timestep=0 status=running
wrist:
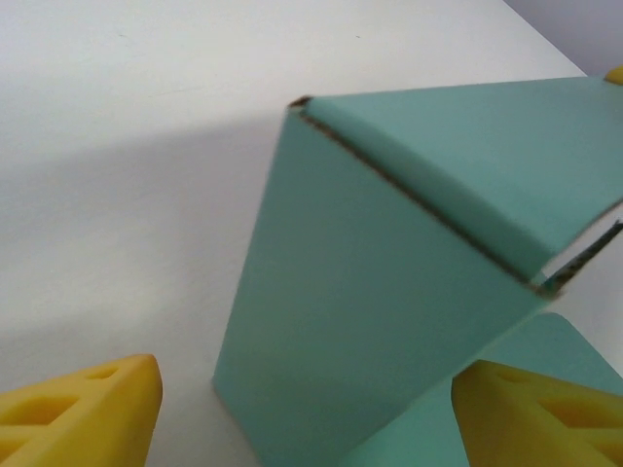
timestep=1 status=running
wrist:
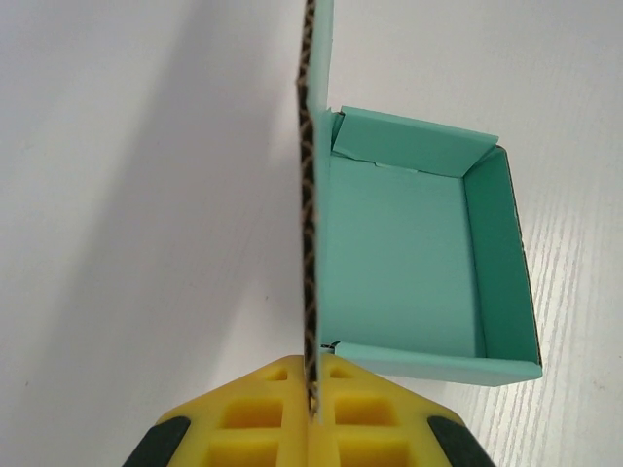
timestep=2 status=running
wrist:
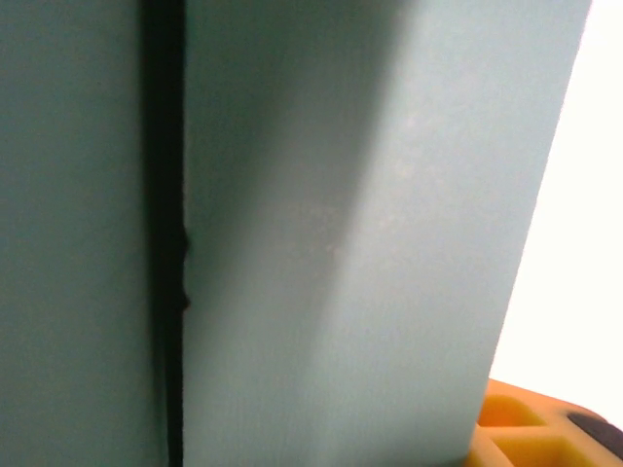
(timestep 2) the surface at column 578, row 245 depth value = 6 in
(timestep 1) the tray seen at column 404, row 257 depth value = 9 in
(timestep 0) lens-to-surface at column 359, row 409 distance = 3 in
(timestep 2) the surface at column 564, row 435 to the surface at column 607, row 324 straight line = 5 in
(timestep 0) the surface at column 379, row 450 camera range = 5 in
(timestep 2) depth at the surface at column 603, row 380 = 7 in
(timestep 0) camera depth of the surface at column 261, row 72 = 9 in
